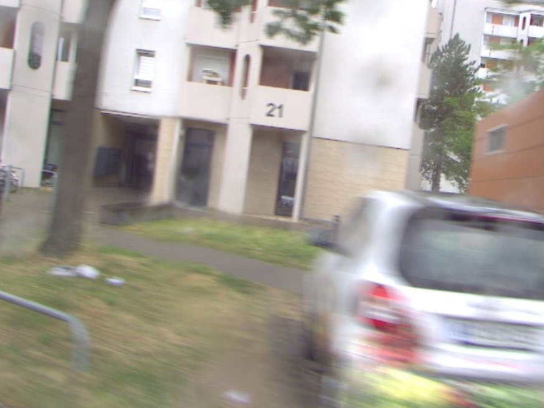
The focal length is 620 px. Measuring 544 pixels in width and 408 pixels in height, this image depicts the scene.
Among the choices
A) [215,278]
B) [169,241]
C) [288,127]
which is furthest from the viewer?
[288,127]

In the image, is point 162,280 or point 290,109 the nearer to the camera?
point 162,280

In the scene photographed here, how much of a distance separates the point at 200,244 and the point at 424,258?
8.71 m

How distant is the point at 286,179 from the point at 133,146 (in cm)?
750

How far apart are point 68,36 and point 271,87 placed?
27.3 feet

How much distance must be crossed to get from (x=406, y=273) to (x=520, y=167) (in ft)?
34.1

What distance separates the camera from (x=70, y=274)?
6.64 metres

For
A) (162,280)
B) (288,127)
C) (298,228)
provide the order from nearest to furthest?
(162,280)
(298,228)
(288,127)

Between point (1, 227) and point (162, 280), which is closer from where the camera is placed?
point (162, 280)

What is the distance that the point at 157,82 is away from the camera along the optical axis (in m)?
23.6

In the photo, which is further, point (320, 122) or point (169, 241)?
point (320, 122)

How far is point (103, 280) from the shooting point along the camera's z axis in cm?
643

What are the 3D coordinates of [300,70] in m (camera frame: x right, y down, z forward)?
(1.10, -4.86, 23.28)

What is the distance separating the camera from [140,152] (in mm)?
29646

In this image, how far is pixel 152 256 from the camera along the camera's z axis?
9507 mm

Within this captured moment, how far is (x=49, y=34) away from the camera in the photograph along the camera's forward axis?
72.2ft

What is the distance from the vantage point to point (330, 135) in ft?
75.8

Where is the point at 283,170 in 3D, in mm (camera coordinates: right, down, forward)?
(475, -1210, 23490)

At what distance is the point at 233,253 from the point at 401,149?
526 inches

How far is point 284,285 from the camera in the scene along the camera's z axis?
334 inches

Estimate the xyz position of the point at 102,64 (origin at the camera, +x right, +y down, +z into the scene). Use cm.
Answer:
(-192, -152, 718)

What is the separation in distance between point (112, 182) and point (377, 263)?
23.8 meters

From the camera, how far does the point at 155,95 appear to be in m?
23.7
